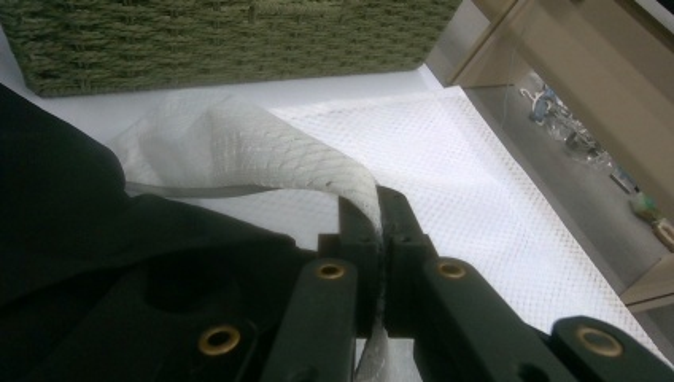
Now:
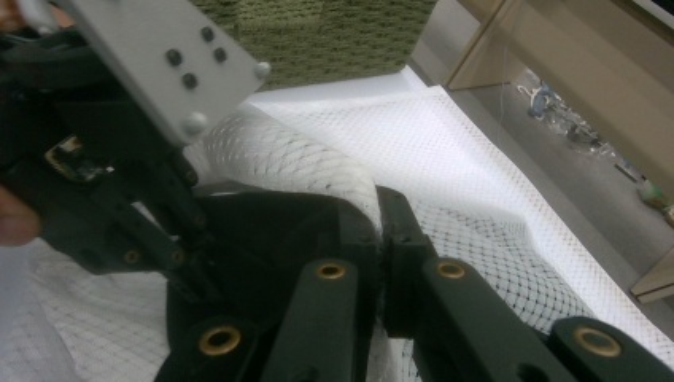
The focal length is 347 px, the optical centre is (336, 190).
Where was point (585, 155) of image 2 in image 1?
[582, 163]
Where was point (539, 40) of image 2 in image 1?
[548, 44]
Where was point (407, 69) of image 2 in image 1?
[424, 67]
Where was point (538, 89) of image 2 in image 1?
[540, 94]
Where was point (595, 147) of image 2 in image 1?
[592, 156]
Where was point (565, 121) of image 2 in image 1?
[564, 128]
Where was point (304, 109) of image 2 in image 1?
[316, 103]
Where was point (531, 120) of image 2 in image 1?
[532, 124]
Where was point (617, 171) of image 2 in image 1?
[612, 181]
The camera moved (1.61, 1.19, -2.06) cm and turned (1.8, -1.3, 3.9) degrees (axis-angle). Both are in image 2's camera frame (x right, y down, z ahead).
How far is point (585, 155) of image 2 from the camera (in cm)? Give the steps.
Same point in image 1: (582, 163)
Lens distortion: small
With the camera's turn undone = (582, 163) rotated by (-1.8, 1.3, -3.9) degrees = (591, 156)
Disparity in x = 591 - 585 = 6 px, too small to triangulate
Depth ≈ 190.6 cm
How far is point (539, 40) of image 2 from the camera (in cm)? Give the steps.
Same point in image 1: (548, 44)
Lens distortion: small
With the camera's turn undone = (548, 44) rotated by (-1.8, 1.3, -3.9) degrees = (546, 40)
Disparity in x = 546 - 539 = 7 px, too small to triangulate
Depth ≈ 145.7 cm
